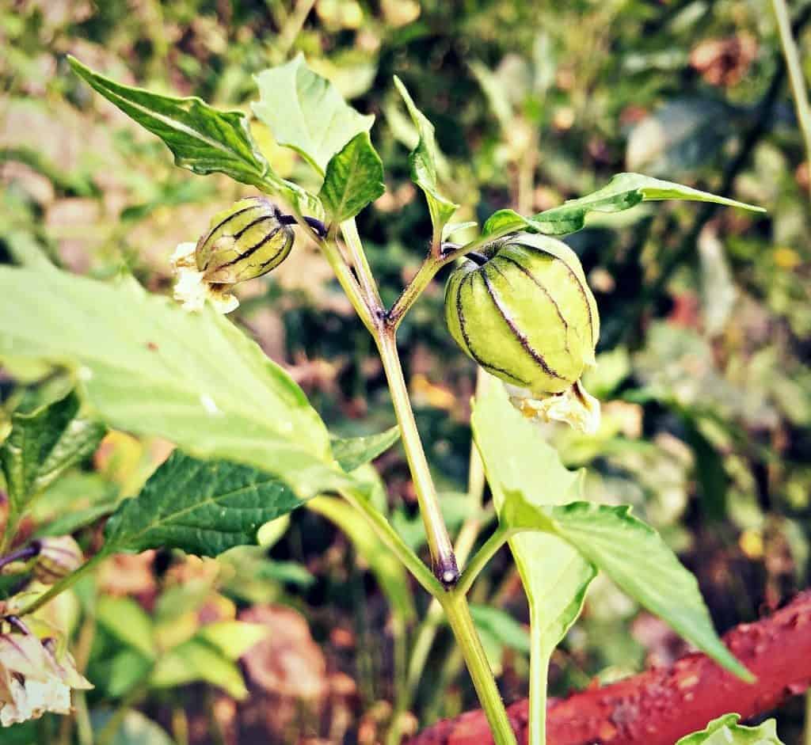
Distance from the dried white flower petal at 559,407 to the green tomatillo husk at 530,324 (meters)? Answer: about 0.018 meters
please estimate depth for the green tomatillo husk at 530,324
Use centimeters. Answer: about 15.7 centimeters
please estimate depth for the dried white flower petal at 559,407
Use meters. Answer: about 0.169 meters
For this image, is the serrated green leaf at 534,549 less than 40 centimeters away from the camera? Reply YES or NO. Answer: YES
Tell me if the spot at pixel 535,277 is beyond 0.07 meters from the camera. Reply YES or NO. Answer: YES
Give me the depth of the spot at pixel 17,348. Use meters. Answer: about 0.108 meters
